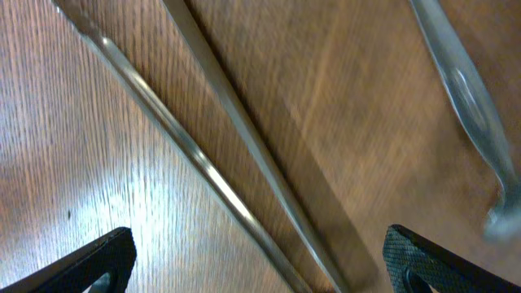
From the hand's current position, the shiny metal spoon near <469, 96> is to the right.
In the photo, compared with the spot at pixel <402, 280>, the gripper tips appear higher.
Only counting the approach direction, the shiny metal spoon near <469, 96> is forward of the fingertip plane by 2.4 cm.
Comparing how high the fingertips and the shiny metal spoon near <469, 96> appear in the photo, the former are lower.
